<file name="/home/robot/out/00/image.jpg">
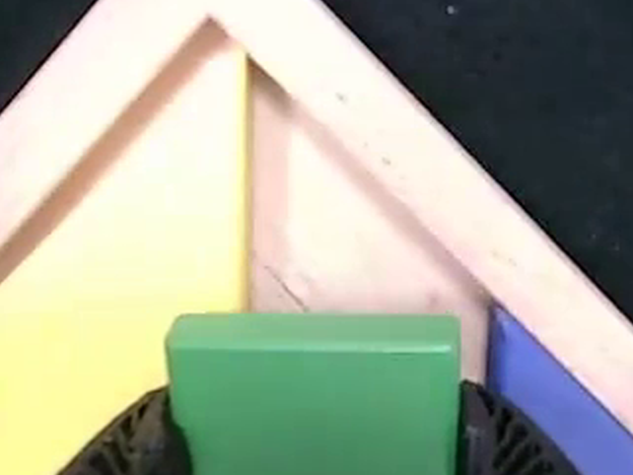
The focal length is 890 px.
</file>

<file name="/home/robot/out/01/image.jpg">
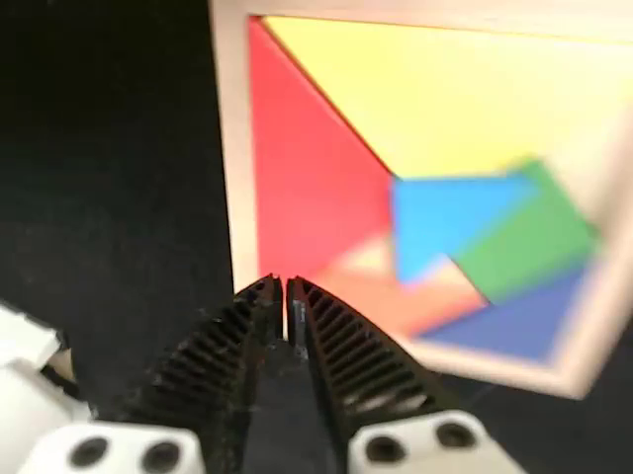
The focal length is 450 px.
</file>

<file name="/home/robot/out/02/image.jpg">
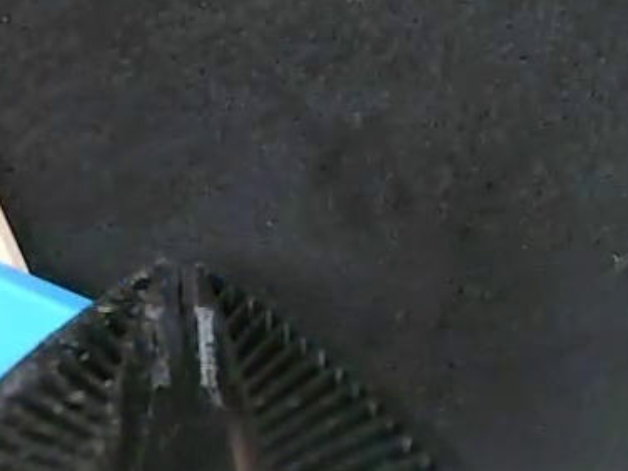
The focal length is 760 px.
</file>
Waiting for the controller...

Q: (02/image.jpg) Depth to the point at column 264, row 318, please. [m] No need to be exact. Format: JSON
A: {"result_m": 0.11}
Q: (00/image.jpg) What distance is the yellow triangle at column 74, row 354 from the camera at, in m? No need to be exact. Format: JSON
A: {"result_m": 0.13}
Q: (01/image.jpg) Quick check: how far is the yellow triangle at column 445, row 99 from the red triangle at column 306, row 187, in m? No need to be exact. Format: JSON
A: {"result_m": 0.05}
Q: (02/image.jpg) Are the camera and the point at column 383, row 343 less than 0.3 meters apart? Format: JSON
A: {"result": true}
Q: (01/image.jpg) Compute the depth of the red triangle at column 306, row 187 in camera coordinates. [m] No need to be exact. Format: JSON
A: {"result_m": 0.13}
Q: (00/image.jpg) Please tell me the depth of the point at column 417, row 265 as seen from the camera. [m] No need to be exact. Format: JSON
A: {"result_m": 0.13}
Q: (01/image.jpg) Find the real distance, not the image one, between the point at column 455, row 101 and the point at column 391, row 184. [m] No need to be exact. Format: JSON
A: {"result_m": 0.03}
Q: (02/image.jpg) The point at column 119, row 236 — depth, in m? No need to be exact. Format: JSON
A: {"result_m": 0.13}
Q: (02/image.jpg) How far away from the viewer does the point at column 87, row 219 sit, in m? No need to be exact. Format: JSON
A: {"result_m": 0.13}
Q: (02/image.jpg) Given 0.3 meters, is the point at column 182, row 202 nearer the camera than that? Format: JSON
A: {"result": true}
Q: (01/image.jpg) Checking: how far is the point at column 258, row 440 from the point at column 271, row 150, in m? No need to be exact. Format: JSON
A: {"result_m": 0.16}
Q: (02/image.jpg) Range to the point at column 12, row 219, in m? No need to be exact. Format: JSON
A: {"result_m": 0.12}
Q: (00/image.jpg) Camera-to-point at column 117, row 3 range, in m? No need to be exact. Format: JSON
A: {"result_m": 0.11}
